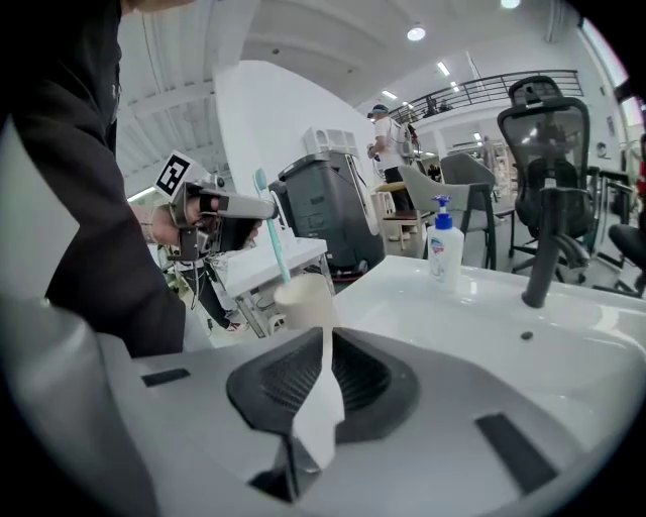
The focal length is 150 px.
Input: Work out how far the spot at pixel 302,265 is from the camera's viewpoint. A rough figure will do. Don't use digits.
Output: sixty-nine centimetres
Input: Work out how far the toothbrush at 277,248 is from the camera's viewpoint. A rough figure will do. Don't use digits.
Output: twenty-two centimetres
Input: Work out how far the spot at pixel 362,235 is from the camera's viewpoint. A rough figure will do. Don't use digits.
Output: one hundred twenty-six centimetres
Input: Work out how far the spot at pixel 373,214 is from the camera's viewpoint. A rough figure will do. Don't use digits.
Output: one hundred thirty-six centimetres
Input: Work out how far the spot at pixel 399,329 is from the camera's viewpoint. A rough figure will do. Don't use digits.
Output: twenty-two centimetres
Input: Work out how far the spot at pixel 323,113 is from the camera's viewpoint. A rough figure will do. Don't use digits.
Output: two hundred thirty-two centimetres
